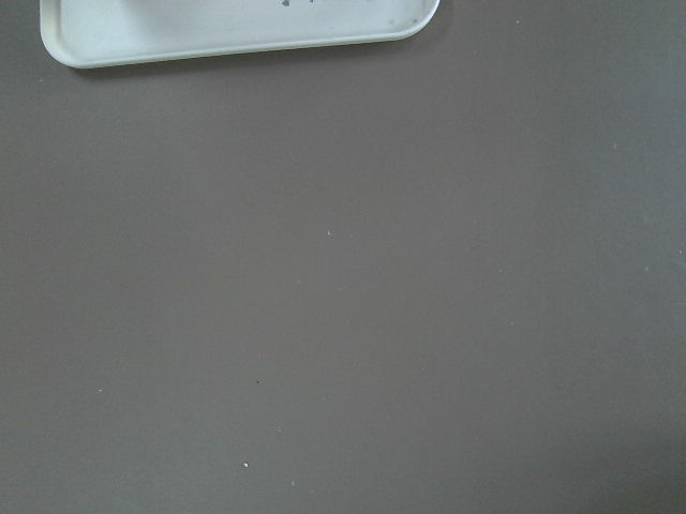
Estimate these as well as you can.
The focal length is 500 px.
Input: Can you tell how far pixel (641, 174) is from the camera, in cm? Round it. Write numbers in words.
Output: thirty-five centimetres
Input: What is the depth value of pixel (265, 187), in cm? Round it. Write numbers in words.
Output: thirty-seven centimetres
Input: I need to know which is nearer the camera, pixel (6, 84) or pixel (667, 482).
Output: pixel (667, 482)
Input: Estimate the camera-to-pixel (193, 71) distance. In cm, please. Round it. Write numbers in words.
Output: thirty-eight centimetres
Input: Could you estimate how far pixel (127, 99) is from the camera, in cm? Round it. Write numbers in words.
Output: thirty-nine centimetres
